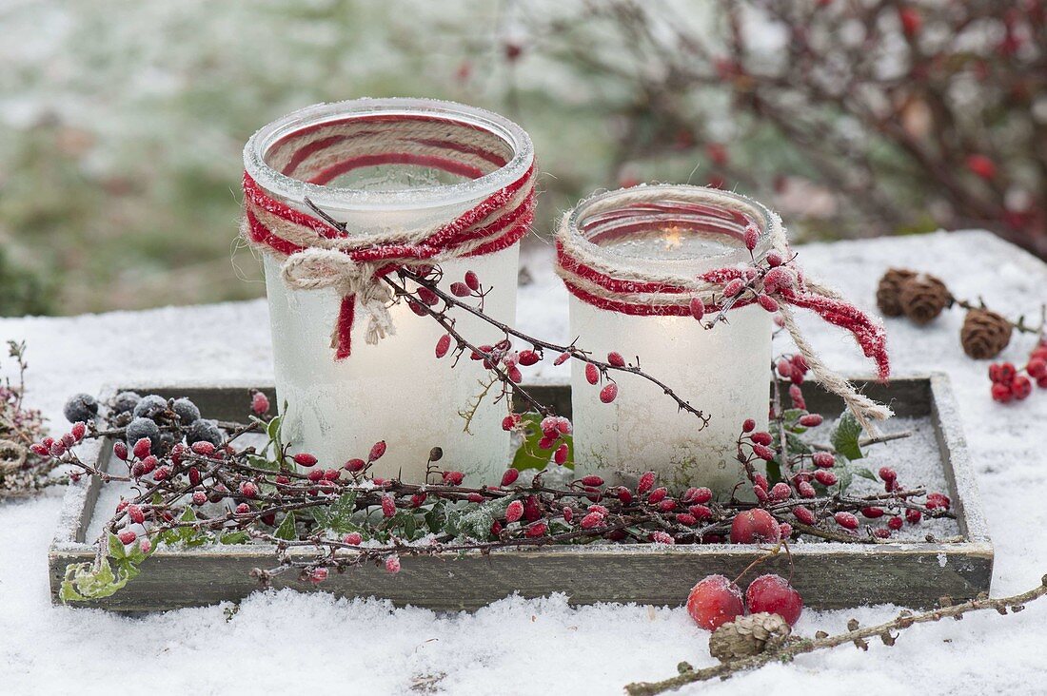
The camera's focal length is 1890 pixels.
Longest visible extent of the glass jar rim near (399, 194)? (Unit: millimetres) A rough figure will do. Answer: 120
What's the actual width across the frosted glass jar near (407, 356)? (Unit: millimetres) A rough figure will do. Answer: 106
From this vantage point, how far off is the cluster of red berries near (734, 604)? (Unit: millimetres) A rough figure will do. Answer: 753
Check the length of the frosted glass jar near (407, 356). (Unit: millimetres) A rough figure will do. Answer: 160
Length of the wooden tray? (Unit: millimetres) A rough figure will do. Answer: 385
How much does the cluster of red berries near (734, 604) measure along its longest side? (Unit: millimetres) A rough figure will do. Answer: 46
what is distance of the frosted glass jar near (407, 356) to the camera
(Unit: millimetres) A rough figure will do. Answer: 792
